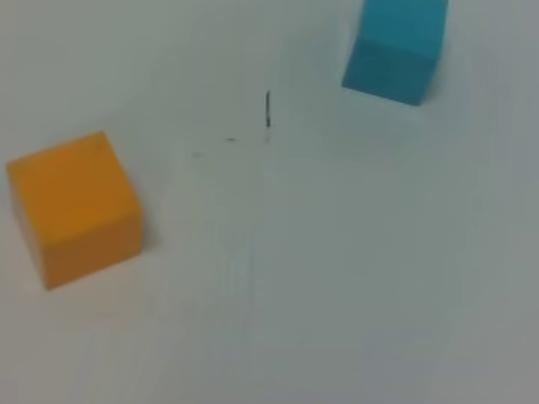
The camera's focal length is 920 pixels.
How much more must the gripper move forward for its fingers to be level with the loose orange cube @ [76, 206]?
(A) 21.8 centimeters
(B) 46.8 centimeters

(A) 21.8 centimeters

State the lateral offset of the sky-blue cube @ [395, 40] with respect to the gripper tips.
(A) right by 6.0 centimeters
(B) left by 6.0 centimeters

(A) right by 6.0 centimeters

The sky-blue cube @ [395, 40]: still ahead of the fingertips after they advance 10 centimeters in the direction they face?
(A) No
(B) Yes

(B) Yes

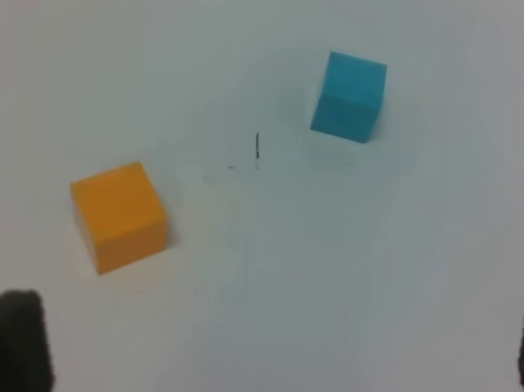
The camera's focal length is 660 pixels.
How much more must the gripper move forward for its fingers to be level with the loose sky-blue cube @ [349, 96]?
(A) 31.5 centimeters
(B) 15.1 centimeters

(A) 31.5 centimeters

State the lateral offset of the loose sky-blue cube @ [349, 96] with respect to the gripper tips.
(A) right by 6.0 centimeters
(B) left by 6.0 centimeters

(A) right by 6.0 centimeters

